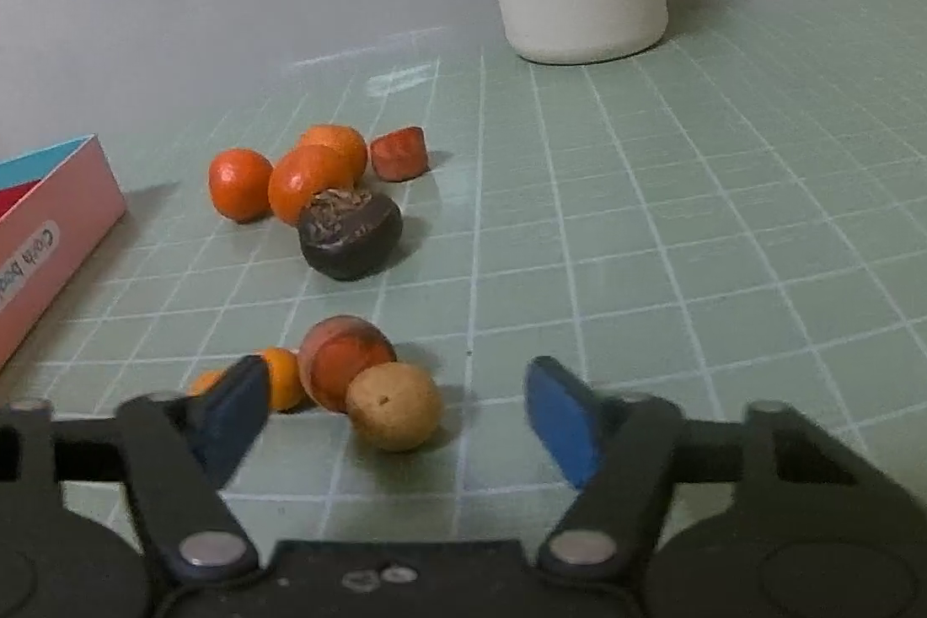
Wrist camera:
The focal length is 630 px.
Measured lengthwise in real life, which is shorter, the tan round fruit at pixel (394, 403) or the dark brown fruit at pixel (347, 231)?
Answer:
The tan round fruit
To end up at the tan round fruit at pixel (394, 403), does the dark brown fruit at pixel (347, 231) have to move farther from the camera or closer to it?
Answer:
Closer
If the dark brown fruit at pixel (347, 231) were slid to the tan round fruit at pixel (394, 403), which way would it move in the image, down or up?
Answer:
Down
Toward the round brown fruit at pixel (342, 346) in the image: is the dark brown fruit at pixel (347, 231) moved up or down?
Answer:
Down
